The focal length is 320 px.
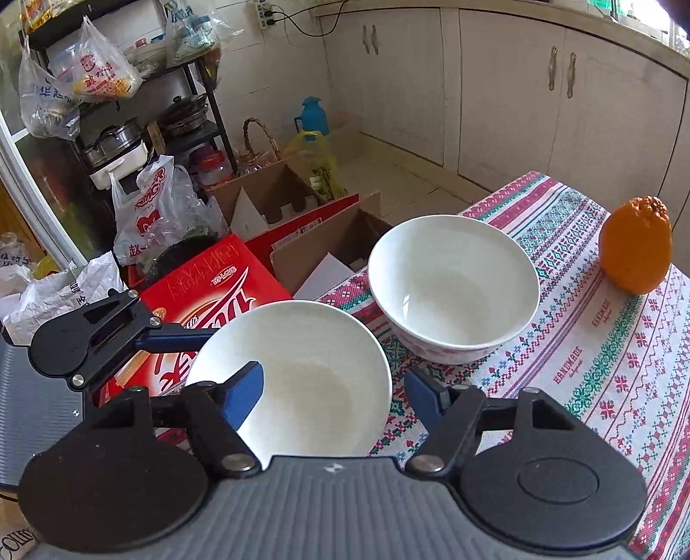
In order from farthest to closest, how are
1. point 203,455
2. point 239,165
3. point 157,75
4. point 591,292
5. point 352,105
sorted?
1. point 352,105
2. point 239,165
3. point 157,75
4. point 591,292
5. point 203,455

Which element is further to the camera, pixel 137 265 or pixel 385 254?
pixel 137 265

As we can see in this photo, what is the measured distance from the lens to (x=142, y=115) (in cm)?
107.1

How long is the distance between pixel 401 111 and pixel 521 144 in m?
0.581

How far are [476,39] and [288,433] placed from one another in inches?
44.99

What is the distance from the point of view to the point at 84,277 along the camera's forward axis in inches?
20.52

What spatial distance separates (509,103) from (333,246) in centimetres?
75.5

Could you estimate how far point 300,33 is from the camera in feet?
3.846

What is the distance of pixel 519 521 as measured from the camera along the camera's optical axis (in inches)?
1.45

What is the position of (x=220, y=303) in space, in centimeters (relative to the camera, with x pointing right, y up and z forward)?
(-17.0, -1.1, 46.1)

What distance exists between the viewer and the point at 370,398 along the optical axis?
14.6cm

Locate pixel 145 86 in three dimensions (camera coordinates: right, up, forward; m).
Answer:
(-0.828, 0.921, 1.002)

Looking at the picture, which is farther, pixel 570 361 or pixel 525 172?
pixel 525 172

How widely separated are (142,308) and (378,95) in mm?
1450

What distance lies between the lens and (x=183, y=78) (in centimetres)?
107.7

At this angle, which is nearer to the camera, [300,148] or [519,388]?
[519,388]

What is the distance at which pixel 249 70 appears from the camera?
120.1 centimetres

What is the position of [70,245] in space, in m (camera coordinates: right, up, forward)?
(-0.703, 0.136, 0.638)

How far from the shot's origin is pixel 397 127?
4.231ft

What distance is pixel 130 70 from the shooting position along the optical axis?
668 millimetres

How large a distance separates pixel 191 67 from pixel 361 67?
30.59 inches

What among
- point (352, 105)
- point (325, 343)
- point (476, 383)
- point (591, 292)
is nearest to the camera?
point (325, 343)
